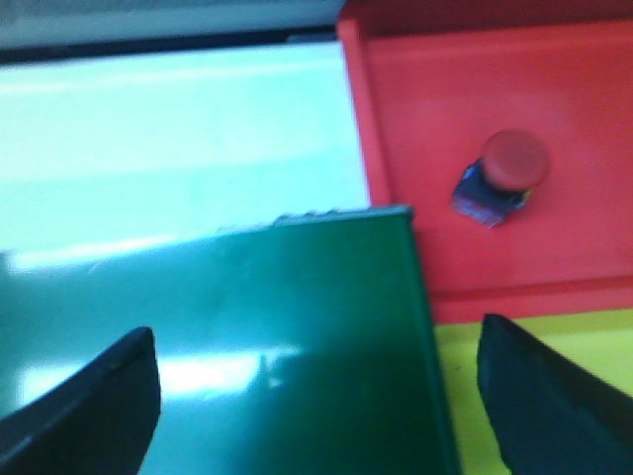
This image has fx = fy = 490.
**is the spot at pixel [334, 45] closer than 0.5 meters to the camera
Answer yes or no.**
yes

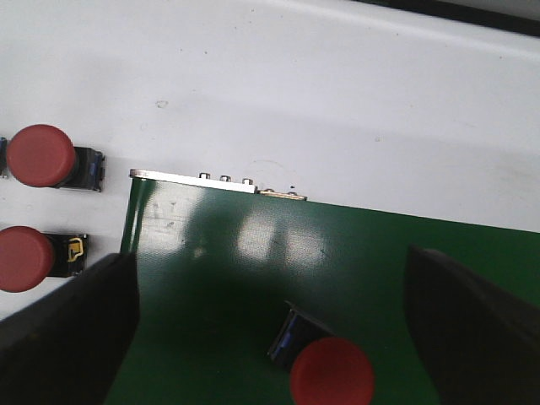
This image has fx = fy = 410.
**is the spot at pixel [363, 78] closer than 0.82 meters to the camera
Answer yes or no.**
yes

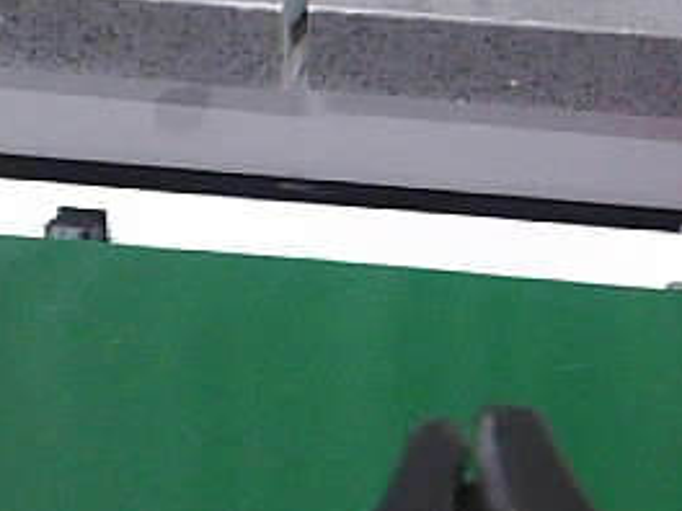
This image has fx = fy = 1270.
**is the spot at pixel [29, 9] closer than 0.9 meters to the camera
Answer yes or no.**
yes

